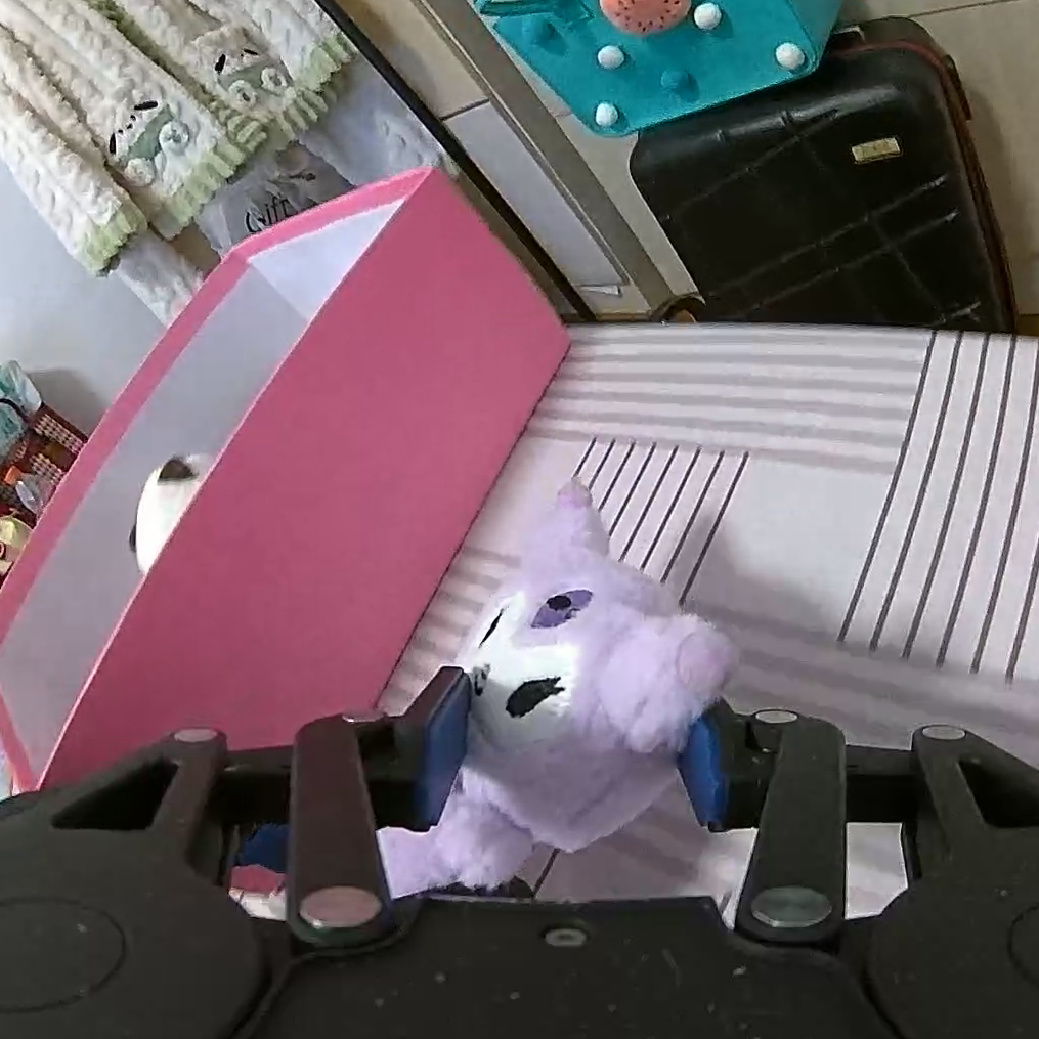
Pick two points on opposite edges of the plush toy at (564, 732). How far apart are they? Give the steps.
Actual size ≈ 4.0 cm
Opposite edges: (474, 682), (664, 788)
Apparent size = √((664 − 474)² + (788 − 682)²) = 218 px
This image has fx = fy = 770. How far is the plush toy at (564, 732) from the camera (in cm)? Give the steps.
Depth = focal length × actual size / apparent size = 770 × 4.0 / 218 = 14.1 cm
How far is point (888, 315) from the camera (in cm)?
79.3
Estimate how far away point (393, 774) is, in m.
0.100
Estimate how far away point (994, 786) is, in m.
0.075
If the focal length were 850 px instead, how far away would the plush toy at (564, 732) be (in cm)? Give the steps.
Depth = focal length × actual size / apparent size = 850 × 4.0 / 218 = 15.6 cm
